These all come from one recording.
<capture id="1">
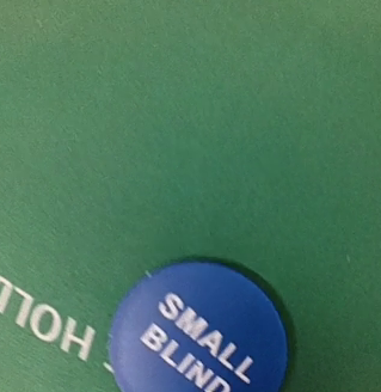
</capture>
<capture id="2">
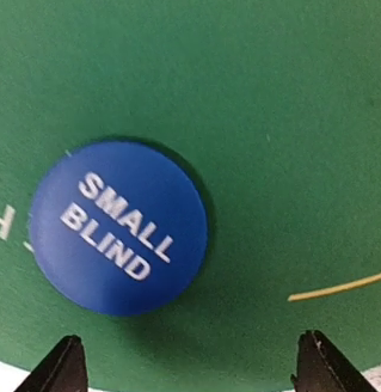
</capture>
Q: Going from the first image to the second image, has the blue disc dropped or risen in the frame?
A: risen
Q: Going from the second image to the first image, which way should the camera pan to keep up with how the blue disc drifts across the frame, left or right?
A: right
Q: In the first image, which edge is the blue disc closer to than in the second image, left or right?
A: right
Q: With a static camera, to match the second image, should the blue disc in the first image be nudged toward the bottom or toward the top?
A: toward the top
